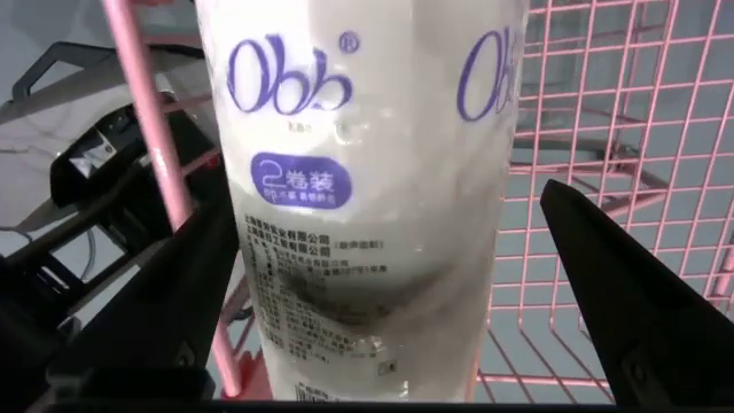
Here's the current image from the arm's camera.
How distant is the spot at (x=109, y=61) from the spot at (x=63, y=123)?
A. 13 centimeters
B. 21 centimeters
Answer: A
How far is the spot at (x=63, y=123) from me, looking through this camera?
A. 41 centimeters
B. 94 centimeters
C. 142 centimeters
D. 62 centimeters
Answer: D
Give me the range from the camera to the spot at (x=109, y=61).
A. 28 centimeters
B. 60 centimeters
Answer: B
Check whether the distance from the camera to the spot at (x=112, y=185) exceeds 41 centimeters.
A. No
B. Yes
Answer: B
Which of these is closer to the viewer: the spot at (x=40, y=107) or the spot at (x=43, y=216)?
A. the spot at (x=43, y=216)
B. the spot at (x=40, y=107)
Answer: B
Estimate, in the real 3D scene, the distance from the spot at (x=208, y=184) to the spot at (x=91, y=79).
A. 24 centimeters
B. 13 centimeters
C. 7 centimeters
D. 4 centimeters
Answer: A
At what distance from the camera does the spot at (x=91, y=79) appear?
A. 28 centimeters
B. 60 centimeters
C. 13 centimeters
Answer: B
the depth at the spot at (x=208, y=184)?
A. 8 centimeters
B. 34 centimeters
C. 68 centimeters
D. 17 centimeters
Answer: C
